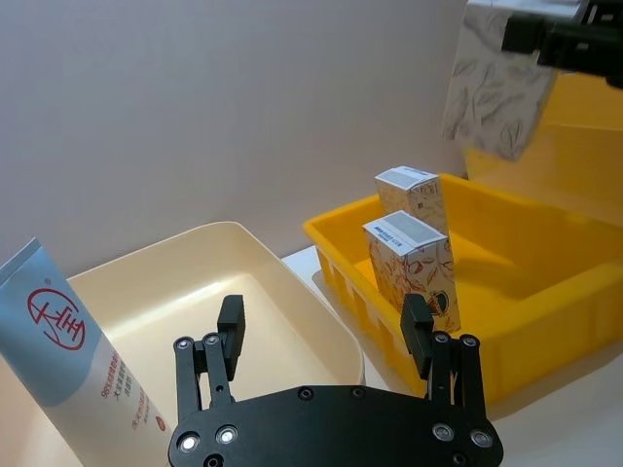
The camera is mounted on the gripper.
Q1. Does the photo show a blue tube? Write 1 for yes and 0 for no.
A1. 1

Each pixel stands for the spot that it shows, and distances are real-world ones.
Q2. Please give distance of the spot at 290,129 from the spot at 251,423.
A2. Looks like 399mm.

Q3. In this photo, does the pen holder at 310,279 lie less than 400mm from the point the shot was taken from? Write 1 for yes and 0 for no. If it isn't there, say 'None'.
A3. None

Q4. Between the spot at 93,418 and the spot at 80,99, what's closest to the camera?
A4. The spot at 93,418 is nearer.

